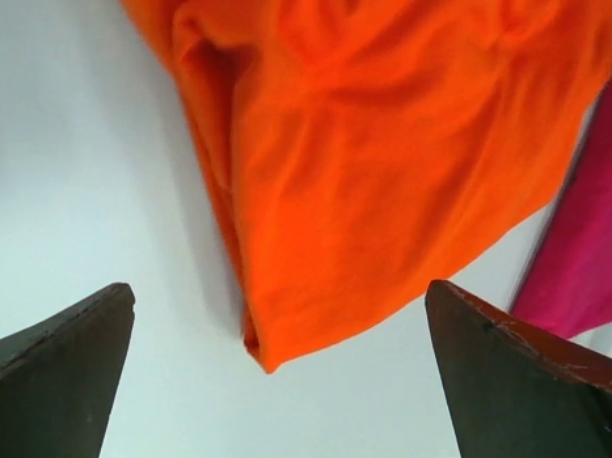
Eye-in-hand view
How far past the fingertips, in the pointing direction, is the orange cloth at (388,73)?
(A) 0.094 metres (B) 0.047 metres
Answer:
A
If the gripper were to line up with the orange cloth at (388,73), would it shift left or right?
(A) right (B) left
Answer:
A
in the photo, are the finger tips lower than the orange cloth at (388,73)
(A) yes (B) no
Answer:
A
